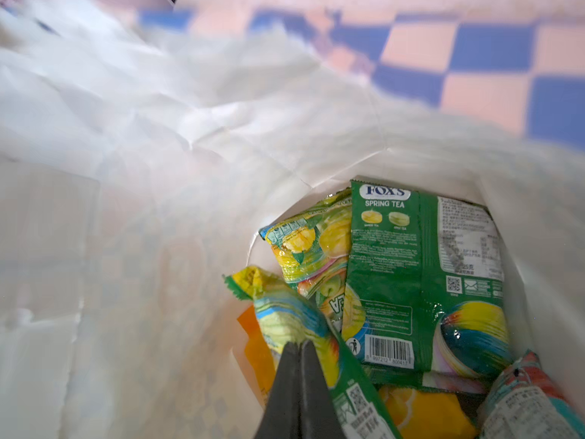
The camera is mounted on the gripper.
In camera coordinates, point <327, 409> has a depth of 6 centimeters.
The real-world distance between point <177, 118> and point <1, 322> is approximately 9 centimeters.
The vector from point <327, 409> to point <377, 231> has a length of 18 centimeters.
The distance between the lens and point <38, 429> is 11 centimeters.
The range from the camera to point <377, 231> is 22 centimeters.
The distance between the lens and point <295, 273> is 24 centimeters.
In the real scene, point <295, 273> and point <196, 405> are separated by 12 centimeters, point to point.
